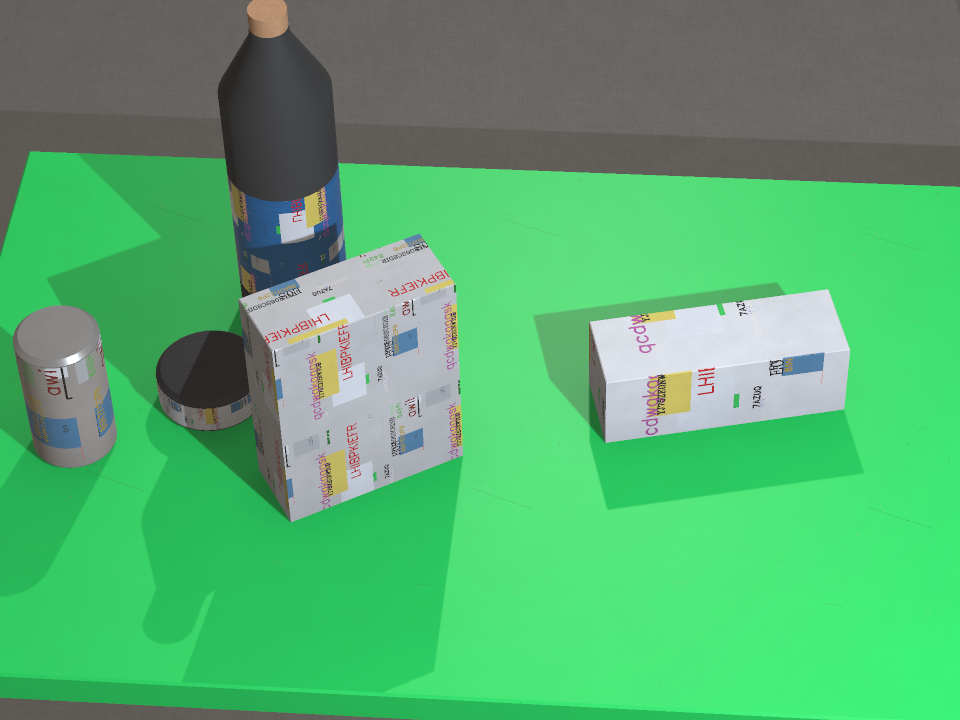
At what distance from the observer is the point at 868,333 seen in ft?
7.54

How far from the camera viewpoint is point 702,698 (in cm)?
205.0

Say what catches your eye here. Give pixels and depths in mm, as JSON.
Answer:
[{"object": "box", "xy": [354, 376], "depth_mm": 2096}]

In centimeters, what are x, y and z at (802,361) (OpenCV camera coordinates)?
(25.0, 0.1, 219.3)

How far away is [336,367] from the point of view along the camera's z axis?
6.826 feet

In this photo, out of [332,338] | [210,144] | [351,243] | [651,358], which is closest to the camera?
[332,338]

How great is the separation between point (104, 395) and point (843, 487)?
57.5 centimetres

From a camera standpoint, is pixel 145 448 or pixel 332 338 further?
pixel 145 448

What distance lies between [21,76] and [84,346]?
142.3cm

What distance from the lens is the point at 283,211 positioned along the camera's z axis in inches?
86.81

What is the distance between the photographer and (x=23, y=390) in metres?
2.18

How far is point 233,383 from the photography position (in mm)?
2230

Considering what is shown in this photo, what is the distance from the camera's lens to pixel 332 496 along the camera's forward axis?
2.18m

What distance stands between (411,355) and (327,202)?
17.8 cm

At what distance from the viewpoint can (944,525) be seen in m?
2.16

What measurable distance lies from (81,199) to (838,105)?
4.164 ft

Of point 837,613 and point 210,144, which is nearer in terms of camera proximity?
point 837,613

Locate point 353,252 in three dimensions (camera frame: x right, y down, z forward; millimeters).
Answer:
(-106, -90, 2379)
